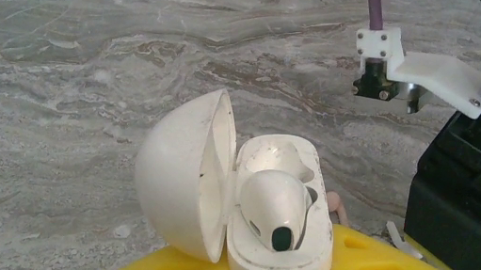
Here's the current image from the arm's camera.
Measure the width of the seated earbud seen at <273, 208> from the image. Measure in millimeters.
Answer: 14 mm
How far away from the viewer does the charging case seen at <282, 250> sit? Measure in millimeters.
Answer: 64 mm
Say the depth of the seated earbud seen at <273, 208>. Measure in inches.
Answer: 2.6 in
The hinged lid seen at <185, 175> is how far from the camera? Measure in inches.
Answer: 2.4 in
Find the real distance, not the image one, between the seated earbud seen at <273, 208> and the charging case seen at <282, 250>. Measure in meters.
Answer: 0.007 m
